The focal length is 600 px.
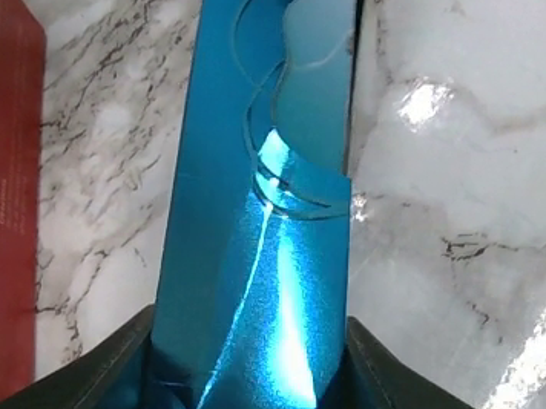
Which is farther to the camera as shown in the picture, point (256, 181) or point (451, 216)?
point (451, 216)

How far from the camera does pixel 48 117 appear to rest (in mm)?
199

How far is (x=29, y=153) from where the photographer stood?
188mm

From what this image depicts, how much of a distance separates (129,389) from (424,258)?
101mm

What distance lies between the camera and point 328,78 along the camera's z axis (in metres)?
0.14

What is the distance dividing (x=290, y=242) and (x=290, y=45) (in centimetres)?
4.7

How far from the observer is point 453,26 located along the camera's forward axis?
20.0cm

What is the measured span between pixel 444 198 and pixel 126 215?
0.10m

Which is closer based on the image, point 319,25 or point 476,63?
point 319,25

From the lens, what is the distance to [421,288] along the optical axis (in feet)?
0.57

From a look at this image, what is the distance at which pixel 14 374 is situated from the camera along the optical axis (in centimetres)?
16.2

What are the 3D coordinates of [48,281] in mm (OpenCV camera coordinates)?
(-68, 23, 181)

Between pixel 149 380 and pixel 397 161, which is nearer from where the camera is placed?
pixel 149 380

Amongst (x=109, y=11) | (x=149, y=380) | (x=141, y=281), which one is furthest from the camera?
(x=109, y=11)

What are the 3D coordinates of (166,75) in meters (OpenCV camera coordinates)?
(-0.035, -0.042, 0.201)

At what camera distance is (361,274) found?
0.579 feet

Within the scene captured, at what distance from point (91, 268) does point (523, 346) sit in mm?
129

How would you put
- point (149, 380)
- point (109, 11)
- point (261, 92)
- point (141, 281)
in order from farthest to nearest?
point (109, 11), point (141, 281), point (261, 92), point (149, 380)

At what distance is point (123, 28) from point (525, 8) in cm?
13.3

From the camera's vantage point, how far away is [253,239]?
12.7 cm

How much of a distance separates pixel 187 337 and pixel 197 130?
0.148ft

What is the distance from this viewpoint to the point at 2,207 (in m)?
0.17

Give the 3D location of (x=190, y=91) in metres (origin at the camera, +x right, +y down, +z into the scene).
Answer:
(-0.018, -0.025, 0.137)
